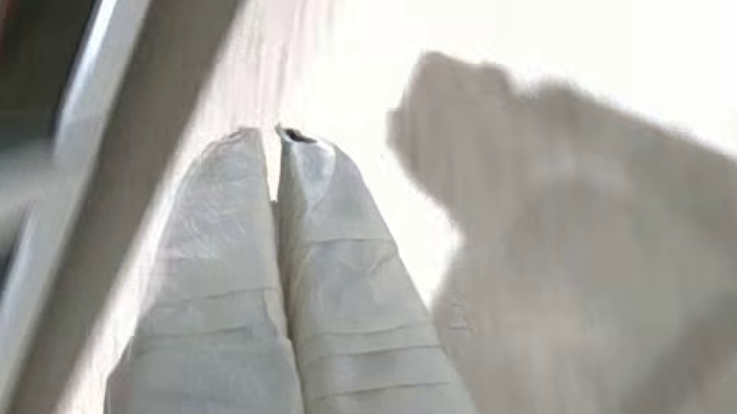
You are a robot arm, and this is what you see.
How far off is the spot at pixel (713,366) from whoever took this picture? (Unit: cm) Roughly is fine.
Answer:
11cm.
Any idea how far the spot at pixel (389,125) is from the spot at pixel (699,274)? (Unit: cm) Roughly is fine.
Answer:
5cm.
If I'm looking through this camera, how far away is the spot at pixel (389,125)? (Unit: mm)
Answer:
149mm.
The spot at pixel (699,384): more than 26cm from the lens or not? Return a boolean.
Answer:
False
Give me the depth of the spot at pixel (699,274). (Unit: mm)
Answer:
115mm.
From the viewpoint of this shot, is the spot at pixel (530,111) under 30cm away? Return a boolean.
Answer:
True
